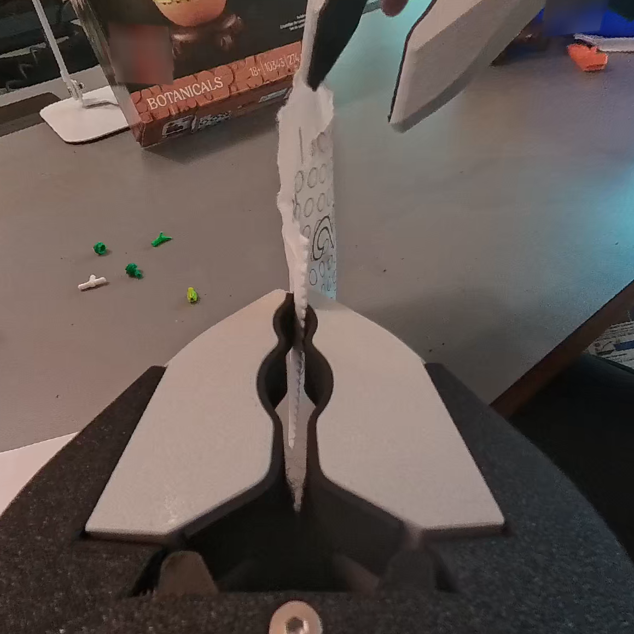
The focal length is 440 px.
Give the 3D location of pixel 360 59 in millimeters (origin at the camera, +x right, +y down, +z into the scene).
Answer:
(48, -300, 525)

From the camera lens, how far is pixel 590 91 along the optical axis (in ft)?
1.25

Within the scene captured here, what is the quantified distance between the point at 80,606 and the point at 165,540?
12 mm

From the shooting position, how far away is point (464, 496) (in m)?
0.07

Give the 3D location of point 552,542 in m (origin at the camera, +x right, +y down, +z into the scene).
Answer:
(0.033, 0.032, 0.063)

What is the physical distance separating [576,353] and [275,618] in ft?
0.66

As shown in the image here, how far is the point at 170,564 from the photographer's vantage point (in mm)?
58

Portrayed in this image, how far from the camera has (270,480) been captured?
0.07 metres

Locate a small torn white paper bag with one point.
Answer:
(308, 197)

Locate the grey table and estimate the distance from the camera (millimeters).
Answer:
(482, 209), 273 millimeters

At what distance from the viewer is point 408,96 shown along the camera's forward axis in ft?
0.43

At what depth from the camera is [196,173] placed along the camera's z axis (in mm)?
354

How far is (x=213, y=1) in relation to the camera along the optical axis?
36.1cm

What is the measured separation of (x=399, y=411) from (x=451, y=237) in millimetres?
192

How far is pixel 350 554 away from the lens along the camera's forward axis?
0.07 meters
